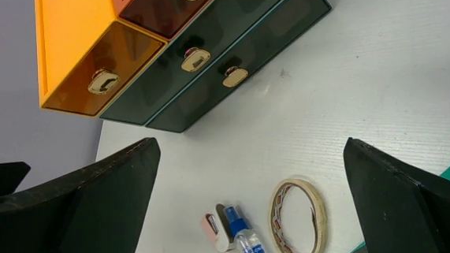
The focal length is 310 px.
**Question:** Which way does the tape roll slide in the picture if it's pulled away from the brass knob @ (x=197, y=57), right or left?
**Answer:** right

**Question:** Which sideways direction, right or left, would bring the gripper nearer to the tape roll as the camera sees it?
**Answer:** right

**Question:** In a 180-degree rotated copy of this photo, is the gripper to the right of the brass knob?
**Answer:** no

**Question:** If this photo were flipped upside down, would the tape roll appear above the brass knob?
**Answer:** yes

